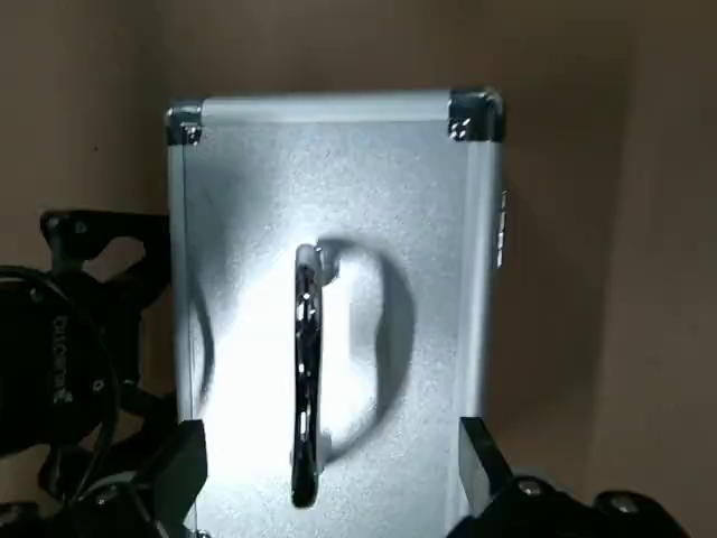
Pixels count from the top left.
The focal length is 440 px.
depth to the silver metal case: 18.4 cm.
